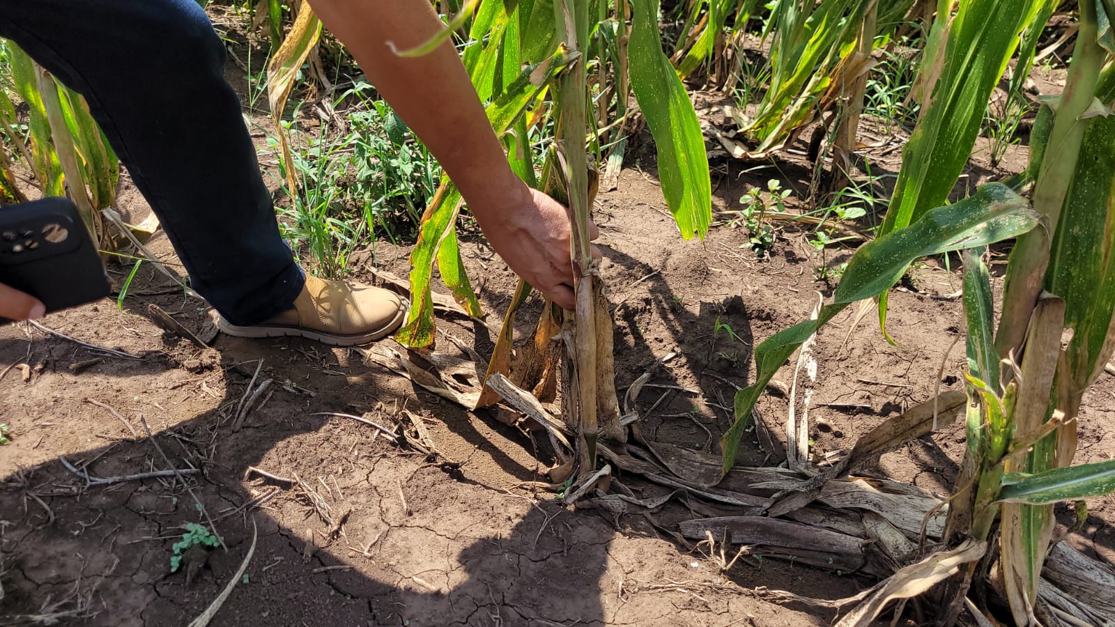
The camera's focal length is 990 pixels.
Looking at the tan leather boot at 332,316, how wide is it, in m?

Something like 0.100 metres.

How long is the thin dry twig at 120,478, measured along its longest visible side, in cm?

About 16.5 centimetres.

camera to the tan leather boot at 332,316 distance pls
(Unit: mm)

Somewhere near 1497 millimetres.

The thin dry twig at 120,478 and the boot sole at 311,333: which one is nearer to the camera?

It looks like the thin dry twig is nearer.

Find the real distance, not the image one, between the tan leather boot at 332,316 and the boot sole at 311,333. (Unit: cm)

Best guess: 4.2 centimetres.

